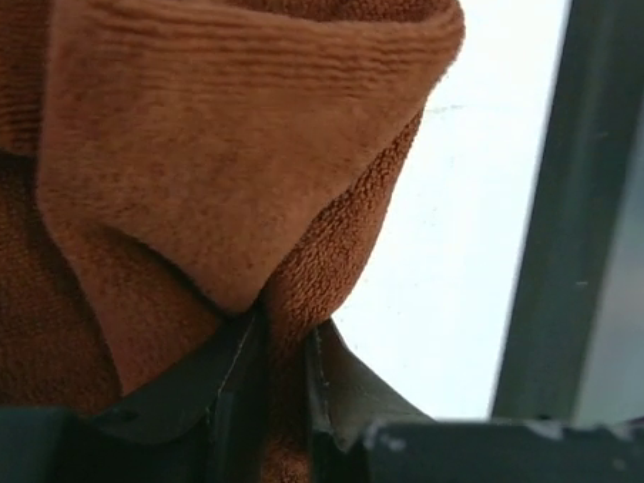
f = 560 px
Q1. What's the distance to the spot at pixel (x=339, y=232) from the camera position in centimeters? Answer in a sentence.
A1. The depth is 11.4 centimetres.

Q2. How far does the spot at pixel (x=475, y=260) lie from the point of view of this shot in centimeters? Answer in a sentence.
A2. Its depth is about 25.1 centimetres.

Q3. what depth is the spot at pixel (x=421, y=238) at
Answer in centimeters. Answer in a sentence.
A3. The camera is 21.7 centimetres from the spot at pixel (x=421, y=238).

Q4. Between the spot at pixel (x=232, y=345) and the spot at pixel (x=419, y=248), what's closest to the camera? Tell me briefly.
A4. Going with the spot at pixel (x=232, y=345).

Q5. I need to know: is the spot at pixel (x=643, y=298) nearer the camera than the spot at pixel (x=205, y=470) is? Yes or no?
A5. no

